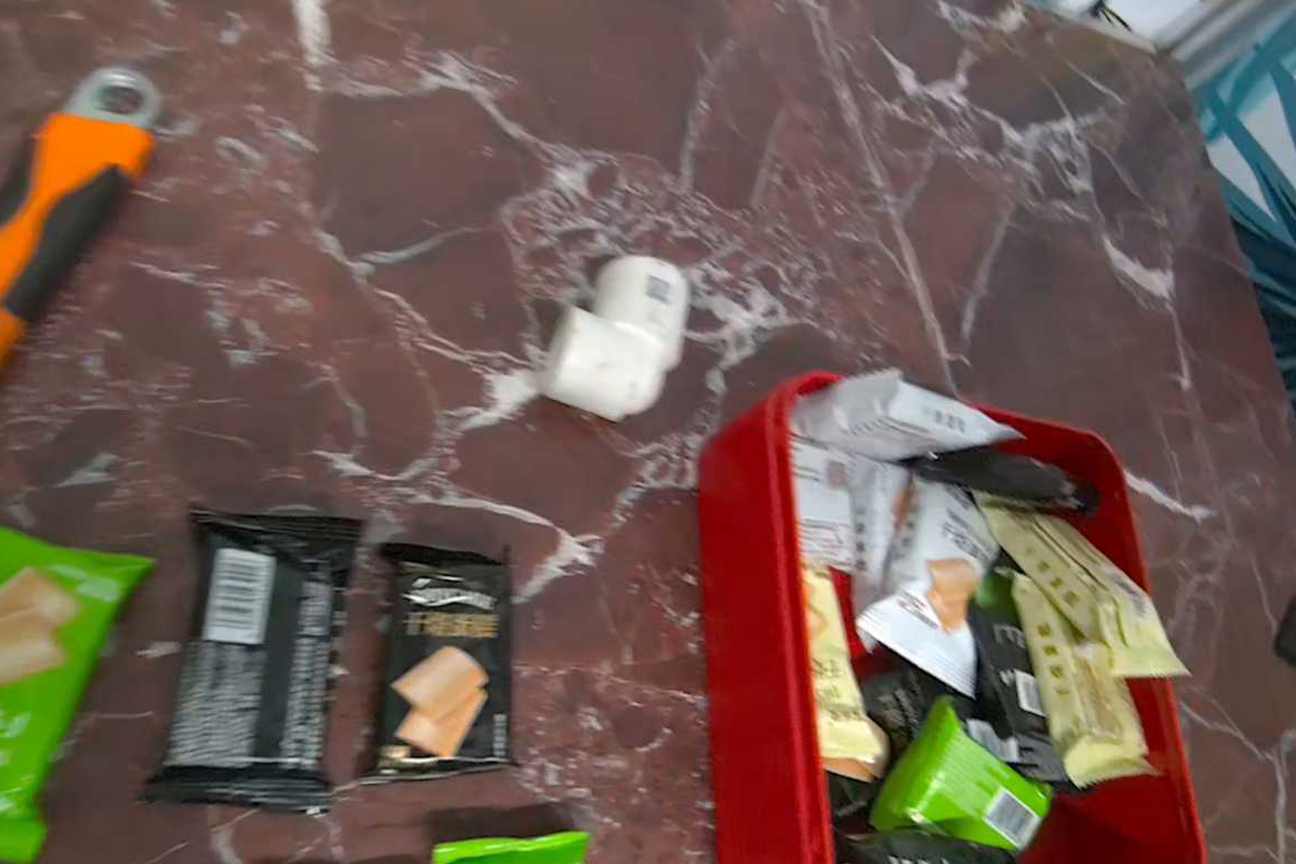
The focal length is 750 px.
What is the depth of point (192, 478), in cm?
24.9
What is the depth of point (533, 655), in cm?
27.5
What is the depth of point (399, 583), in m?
0.245
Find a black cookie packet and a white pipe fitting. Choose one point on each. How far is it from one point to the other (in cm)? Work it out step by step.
Black cookie packet: at (446, 665), depth ≈ 24.6 cm
White pipe fitting: at (616, 345), depth ≈ 28.1 cm
Gap across the image ≈ 12.2 cm
Depth gap = 28.1 − 24.6 = 3.5 cm
Total distance = √(gap across the image² + depth gap²) = √(12.2² + 3.5²) = 12.7 cm
